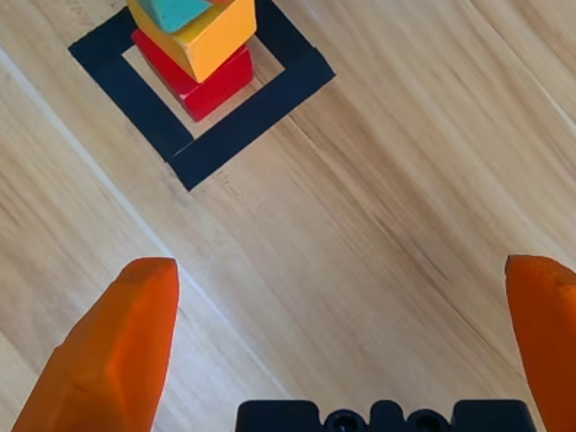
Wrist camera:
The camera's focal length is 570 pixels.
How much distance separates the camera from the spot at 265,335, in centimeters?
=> The depth is 29.7 cm.
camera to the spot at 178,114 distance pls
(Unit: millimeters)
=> I'd say 312 mm.
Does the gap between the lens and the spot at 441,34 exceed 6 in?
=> Yes.
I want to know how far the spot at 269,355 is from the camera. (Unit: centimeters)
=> 29.6 cm from the camera.
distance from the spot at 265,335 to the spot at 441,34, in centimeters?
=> That's roughly 19.2 cm.
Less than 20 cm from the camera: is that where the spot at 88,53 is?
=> No.
